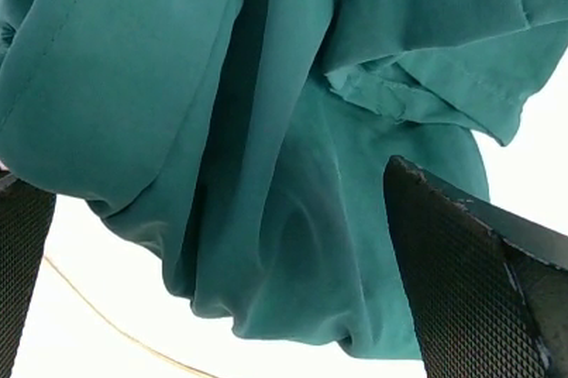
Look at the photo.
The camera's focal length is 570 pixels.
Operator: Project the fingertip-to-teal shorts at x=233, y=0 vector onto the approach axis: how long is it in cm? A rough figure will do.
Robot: 2 centimetres
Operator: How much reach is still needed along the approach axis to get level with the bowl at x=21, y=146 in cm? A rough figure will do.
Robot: I can't see the bowl here.
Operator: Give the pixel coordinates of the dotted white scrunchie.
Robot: This image doesn't seem to have a dotted white scrunchie in it.
